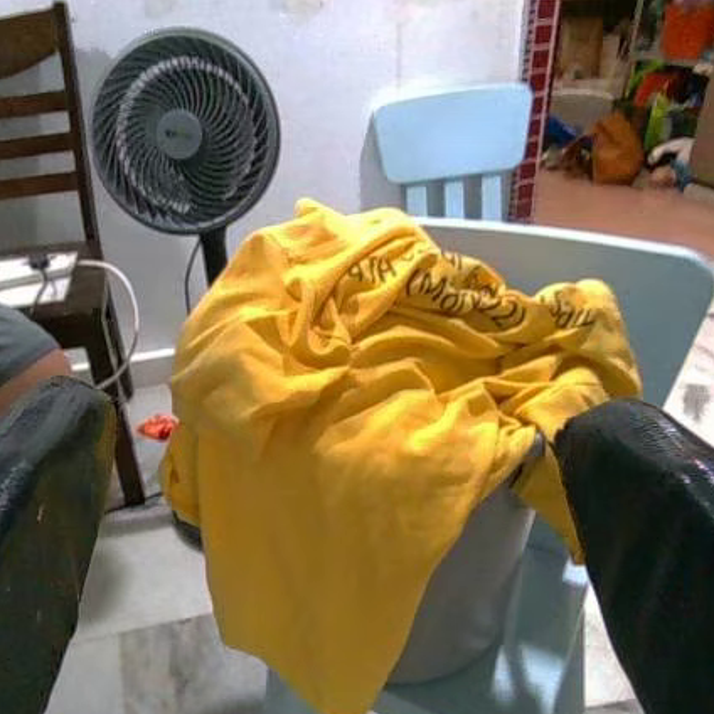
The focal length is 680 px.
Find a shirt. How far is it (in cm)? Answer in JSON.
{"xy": [364, 436], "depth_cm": 47.0}
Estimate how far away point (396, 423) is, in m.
0.47
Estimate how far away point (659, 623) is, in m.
0.08
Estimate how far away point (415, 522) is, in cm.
45.5
